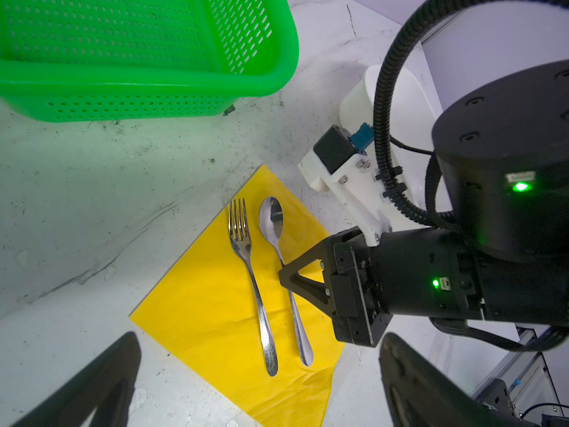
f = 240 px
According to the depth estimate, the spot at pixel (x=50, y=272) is 16.3 cm from the camera.
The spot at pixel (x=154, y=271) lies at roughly 20.2 cm from the camera.
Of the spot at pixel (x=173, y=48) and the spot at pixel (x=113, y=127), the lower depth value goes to the spot at pixel (x=113, y=127).
